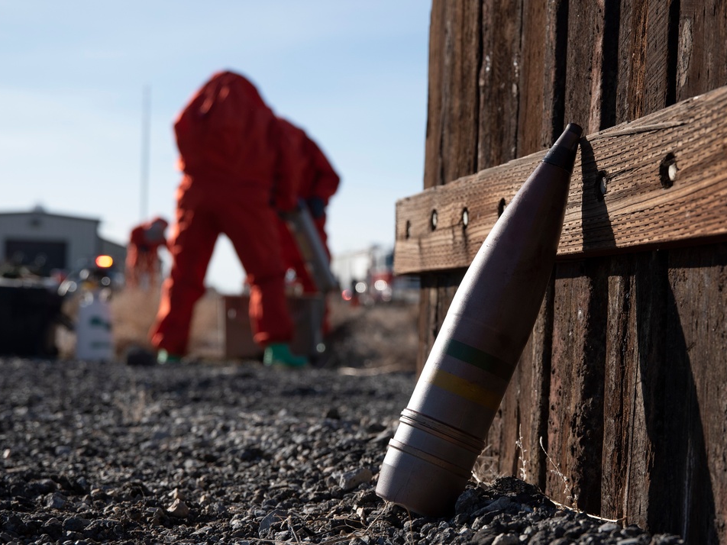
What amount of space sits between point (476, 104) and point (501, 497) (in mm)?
1494

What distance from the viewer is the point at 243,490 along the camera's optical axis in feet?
10.3

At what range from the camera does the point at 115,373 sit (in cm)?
755

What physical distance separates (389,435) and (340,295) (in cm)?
839

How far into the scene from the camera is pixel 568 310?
2.43 metres

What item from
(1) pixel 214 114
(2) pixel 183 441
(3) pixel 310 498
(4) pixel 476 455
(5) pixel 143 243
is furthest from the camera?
(5) pixel 143 243

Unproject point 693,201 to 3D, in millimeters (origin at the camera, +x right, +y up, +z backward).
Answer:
(678, 145, -1839)

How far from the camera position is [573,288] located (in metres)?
2.40

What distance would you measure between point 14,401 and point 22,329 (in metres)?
4.39

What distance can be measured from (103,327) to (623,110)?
824cm

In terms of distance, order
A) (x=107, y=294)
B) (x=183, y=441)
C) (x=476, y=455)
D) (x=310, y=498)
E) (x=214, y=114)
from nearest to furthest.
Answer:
(x=476, y=455)
(x=310, y=498)
(x=183, y=441)
(x=214, y=114)
(x=107, y=294)

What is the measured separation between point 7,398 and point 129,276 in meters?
11.3

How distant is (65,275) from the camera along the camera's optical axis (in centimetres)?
2830

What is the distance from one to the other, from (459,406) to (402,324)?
10.2 m

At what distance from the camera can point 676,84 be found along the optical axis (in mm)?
1998

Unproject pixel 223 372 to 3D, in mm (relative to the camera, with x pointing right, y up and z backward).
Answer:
(-1222, -869, -7778)

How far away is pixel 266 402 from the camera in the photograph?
582 centimetres

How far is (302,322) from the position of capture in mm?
9457

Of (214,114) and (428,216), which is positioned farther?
(214,114)

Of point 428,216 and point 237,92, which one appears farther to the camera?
point 237,92

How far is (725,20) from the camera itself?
184 centimetres

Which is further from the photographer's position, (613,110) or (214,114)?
(214,114)

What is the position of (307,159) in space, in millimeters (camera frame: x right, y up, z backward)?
(-642, 1296, -10207)
